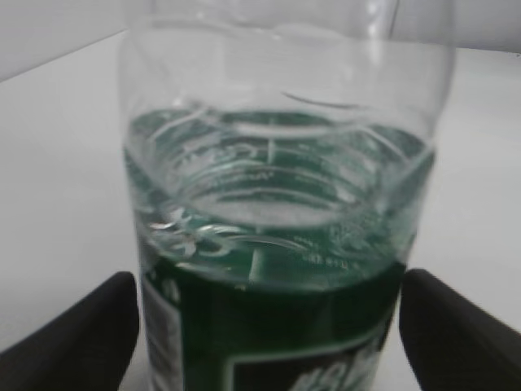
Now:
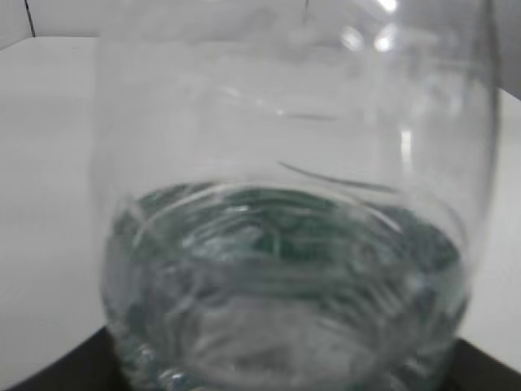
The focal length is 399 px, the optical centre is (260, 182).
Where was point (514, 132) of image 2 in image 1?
out of view
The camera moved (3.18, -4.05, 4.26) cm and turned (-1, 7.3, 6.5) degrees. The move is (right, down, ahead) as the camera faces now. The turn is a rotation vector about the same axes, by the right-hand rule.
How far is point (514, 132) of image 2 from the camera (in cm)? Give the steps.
In image 1: out of view, so can't triangulate
Depth ≈ 36.2 cm
